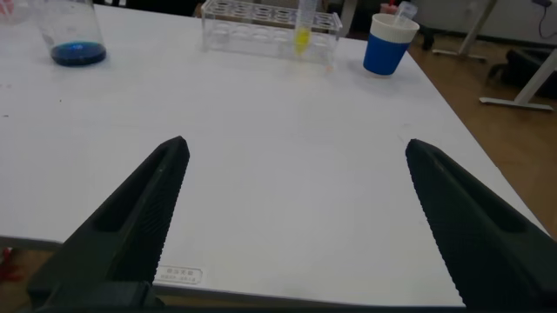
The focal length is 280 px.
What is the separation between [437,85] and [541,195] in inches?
43.45

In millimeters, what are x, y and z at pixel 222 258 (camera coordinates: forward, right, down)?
(234, -45, 82)

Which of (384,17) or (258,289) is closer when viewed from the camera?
(258,289)

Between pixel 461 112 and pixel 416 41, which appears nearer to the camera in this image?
pixel 461 112

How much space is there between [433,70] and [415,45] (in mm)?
588

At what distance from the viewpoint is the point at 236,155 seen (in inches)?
12.81

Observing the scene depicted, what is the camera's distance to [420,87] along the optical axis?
50.4 centimetres

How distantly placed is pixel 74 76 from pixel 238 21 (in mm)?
300

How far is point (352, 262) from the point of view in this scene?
246 millimetres

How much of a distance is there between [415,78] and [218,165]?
1.376 feet

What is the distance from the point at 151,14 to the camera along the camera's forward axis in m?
0.609

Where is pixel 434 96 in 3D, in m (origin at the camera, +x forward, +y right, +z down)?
(0.483, 0.273, -0.109)

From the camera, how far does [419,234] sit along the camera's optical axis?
0.275 meters

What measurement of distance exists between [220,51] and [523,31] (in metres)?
4.203

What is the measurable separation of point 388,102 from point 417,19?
3.364 metres

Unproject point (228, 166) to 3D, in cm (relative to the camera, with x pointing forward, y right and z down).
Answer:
(31.1, -5.3, 0.7)

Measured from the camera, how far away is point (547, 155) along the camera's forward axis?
5.538 feet

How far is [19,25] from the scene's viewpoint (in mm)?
498

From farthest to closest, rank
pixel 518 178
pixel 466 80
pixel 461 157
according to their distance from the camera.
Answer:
pixel 466 80, pixel 518 178, pixel 461 157

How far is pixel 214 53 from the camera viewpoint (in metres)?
0.507

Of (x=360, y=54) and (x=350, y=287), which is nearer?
(x=350, y=287)

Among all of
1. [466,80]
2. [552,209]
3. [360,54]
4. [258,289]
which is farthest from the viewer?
[466,80]

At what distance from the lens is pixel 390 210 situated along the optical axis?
0.293m
